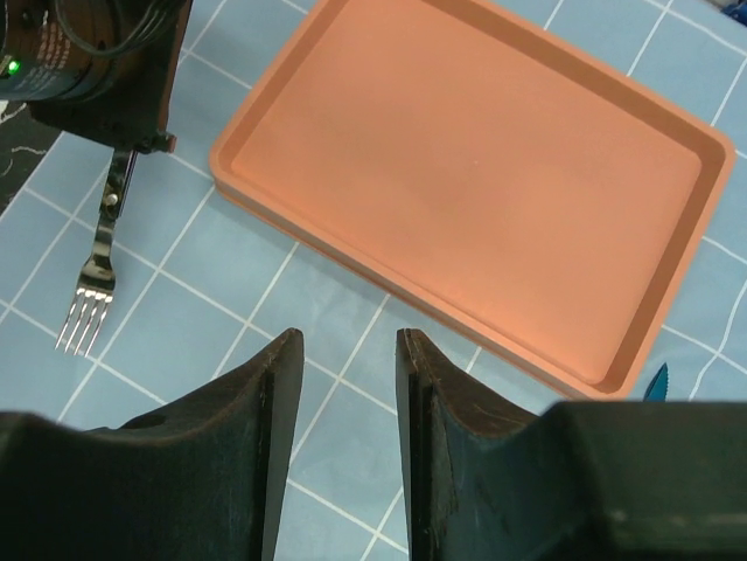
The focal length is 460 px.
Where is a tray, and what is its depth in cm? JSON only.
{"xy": [434, 143], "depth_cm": 36.3}
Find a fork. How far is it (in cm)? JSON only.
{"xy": [95, 289], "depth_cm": 32.5}
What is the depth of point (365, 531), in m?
0.332
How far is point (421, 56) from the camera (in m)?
0.372
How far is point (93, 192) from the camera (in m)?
0.360
